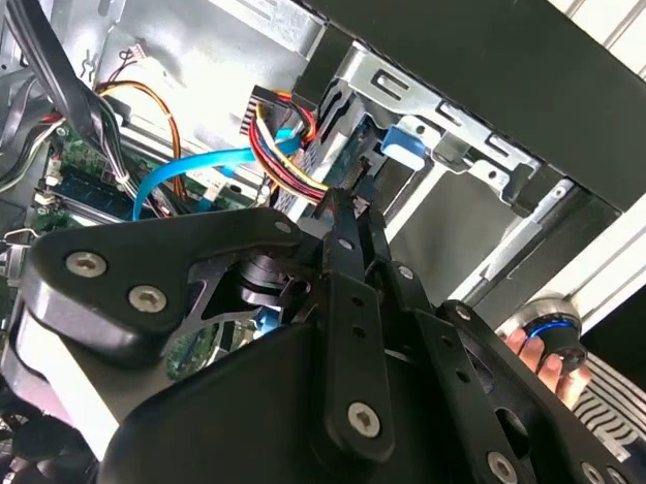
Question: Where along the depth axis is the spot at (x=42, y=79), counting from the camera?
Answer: approx. 6.7 in

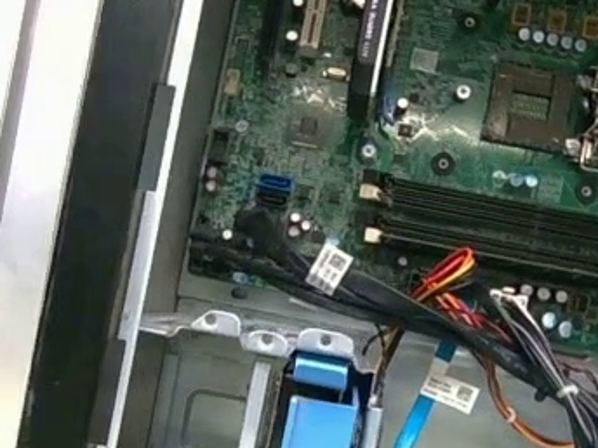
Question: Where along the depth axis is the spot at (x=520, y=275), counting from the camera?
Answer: approx. 13.6 in

